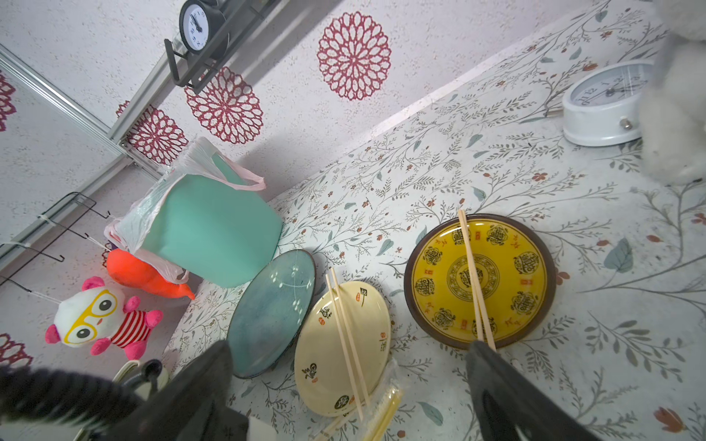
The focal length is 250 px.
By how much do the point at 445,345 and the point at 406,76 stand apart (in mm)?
551

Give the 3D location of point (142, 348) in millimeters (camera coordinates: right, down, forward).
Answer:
(-523, 310, 619)

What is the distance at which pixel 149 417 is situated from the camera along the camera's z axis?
0.200 ft

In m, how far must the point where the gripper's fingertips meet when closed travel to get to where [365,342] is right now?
0.237

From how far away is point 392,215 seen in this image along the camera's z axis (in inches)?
16.92

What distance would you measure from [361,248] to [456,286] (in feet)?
0.585

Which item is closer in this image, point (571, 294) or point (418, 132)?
point (571, 294)

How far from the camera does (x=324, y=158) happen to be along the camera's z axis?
764mm

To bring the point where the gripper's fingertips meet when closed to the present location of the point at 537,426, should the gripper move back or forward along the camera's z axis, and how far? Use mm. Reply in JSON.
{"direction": "back", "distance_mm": 33}

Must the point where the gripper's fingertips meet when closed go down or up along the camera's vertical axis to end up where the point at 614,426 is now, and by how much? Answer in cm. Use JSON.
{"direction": "down", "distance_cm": 8.4}

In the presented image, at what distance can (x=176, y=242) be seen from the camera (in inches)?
18.81

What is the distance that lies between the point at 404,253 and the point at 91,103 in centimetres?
97.1

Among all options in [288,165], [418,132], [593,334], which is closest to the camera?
[593,334]

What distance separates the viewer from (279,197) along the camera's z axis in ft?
2.683

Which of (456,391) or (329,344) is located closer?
(456,391)

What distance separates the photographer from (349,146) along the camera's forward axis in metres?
0.727

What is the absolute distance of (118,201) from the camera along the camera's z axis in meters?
0.735

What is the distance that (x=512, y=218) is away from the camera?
29.9 cm

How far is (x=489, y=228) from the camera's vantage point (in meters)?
0.297

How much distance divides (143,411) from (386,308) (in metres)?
0.268

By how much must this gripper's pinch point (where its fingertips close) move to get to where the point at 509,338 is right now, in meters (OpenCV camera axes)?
(0.139, 0.050, 0.121)

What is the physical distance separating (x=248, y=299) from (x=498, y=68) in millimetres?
682

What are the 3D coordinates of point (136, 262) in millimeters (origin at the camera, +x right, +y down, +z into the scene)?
(-566, 115, 652)

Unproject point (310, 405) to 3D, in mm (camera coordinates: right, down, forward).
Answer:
(-46, 205, 286)

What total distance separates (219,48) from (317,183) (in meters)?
0.349

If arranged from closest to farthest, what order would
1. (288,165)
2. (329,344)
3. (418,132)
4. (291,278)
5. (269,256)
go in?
(329,344), (291,278), (418,132), (269,256), (288,165)

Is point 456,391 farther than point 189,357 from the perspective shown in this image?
No
